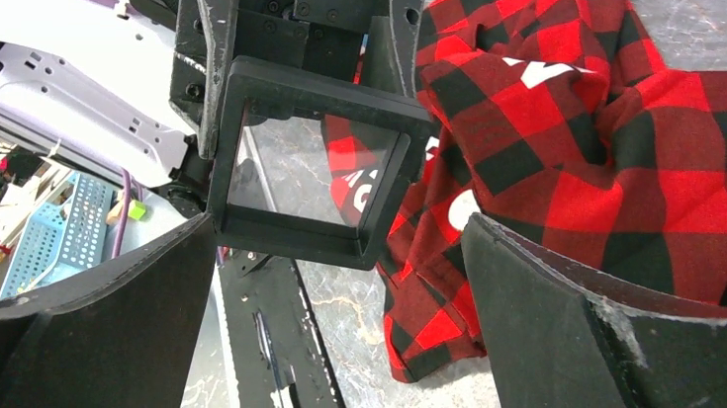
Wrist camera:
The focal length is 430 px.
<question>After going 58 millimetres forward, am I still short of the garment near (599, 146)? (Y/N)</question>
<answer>Y</answer>
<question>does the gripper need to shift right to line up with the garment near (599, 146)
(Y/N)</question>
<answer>Y</answer>
